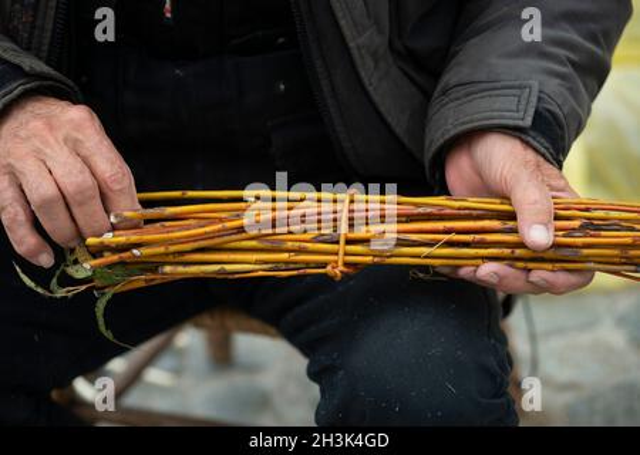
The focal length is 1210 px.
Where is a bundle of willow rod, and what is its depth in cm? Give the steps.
Location: (333, 238)
Edges: (22, 272), (636, 229)
Apparent size = sqrt((636 - 22)^2 + (272 - 229)^2) = 616 px
Actual size: about 57.2 cm
Distance from the camera = focal length * actual size / apparent size = 1210 * 57.2 / 616 = 112.4 cm
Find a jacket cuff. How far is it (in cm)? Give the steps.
Location: (475, 117)
Edges: (425, 145), (536, 83)
Apparent size = sqrt((536 - 425)^2 + (145 - 83)^2) = 127 px
Actual size: about 12.9 cm
Distance from the camera = focal length * actual size / apparent size = 1210 * 12.9 / 127 = 122.9 cm
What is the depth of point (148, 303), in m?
1.38
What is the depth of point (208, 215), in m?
1.13
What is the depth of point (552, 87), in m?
1.24
